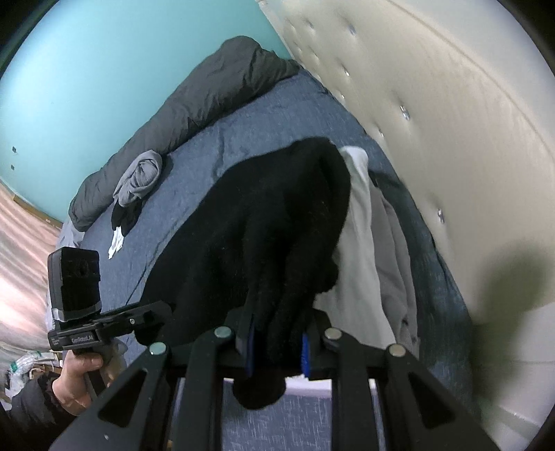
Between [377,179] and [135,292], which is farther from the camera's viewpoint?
[135,292]

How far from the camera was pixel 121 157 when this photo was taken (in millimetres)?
941

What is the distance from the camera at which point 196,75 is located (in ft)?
2.26

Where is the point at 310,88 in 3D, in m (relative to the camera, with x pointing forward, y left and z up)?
(0.568, -0.111, 0.488)

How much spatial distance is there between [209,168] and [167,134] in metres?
0.43

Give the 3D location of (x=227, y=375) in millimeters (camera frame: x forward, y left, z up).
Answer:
(68, 19, -53)

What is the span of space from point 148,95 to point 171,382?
1.38 m

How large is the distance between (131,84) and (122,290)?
1115 millimetres

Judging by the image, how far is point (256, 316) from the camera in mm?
88

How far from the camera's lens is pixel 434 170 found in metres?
0.19

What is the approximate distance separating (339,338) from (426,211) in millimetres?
277

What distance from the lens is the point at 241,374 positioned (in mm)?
66

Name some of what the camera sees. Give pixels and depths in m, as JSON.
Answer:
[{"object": "dark grey duvet", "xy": [207, 93], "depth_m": 0.707}, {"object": "rolled grey garment", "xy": [142, 173], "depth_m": 0.807}]

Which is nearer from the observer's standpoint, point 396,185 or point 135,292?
point 396,185

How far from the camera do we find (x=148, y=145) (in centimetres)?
87.3

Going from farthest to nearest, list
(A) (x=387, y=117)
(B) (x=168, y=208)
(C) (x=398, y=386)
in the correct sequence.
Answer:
(B) (x=168, y=208)
(A) (x=387, y=117)
(C) (x=398, y=386)

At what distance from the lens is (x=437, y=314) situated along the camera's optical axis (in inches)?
7.72

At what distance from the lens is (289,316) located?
84 millimetres
